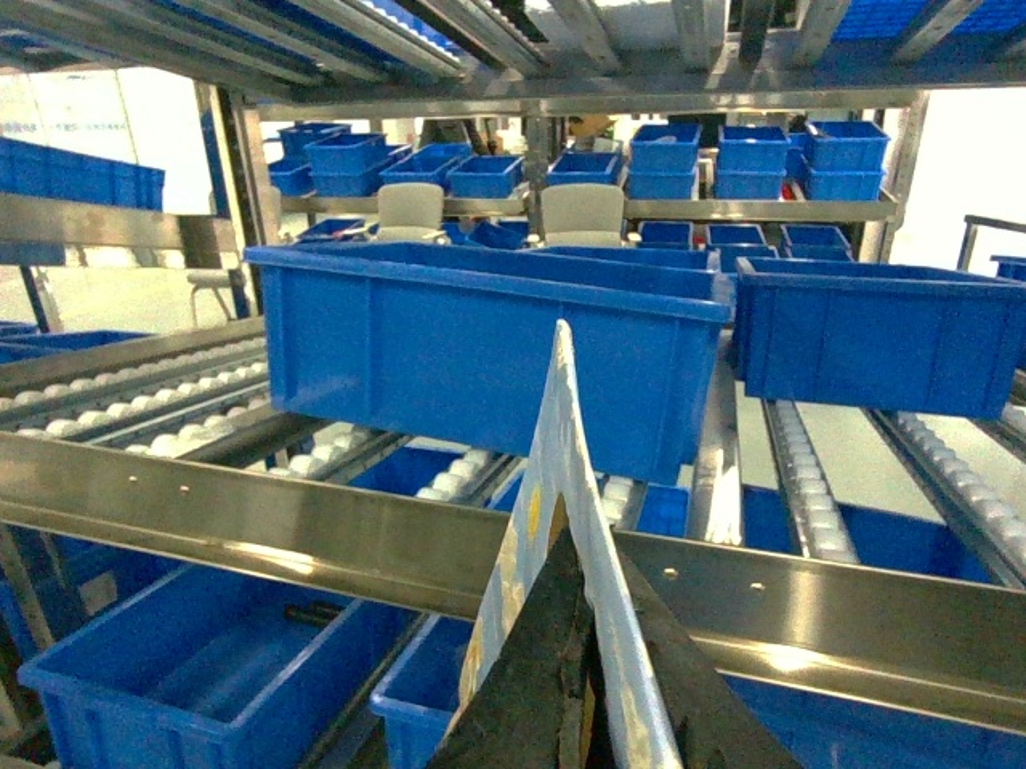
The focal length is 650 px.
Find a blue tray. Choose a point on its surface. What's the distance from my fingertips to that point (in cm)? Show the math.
Where the fingertips would meet: at (583, 543), depth ≈ 10.1 cm
Blue tray: at (404, 372), depth ≈ 63.6 cm
Ahead = object depth - fingertip depth = 63.6 - 10.1 = 53.5 cm
Right of the fingertips ≈ -12.9 cm
Down from the fingertips ≈ -4.8 cm
Straight-line distance = √(ahead² + right² + down²) = √(53.5² + (-12.9)² + (-4.8)²) = 55.2 cm
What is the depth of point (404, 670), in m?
0.861
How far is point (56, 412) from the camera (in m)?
0.849
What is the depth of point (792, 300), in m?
0.852
